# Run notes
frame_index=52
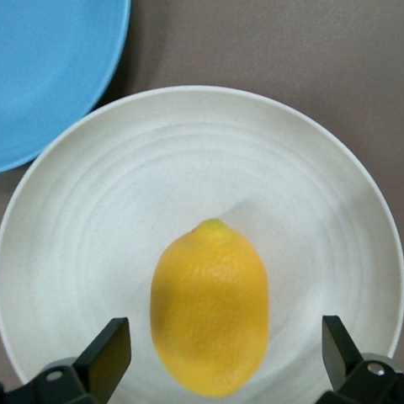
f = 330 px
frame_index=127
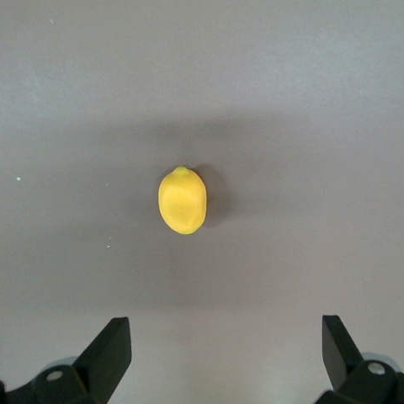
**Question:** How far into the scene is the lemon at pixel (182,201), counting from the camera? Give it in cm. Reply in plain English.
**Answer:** That's 41.5cm.

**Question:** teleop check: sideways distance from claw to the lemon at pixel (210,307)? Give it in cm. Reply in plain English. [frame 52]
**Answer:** About 0.7cm left, I think.

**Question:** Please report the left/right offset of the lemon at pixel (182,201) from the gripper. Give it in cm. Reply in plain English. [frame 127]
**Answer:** Probably 6.9cm left.

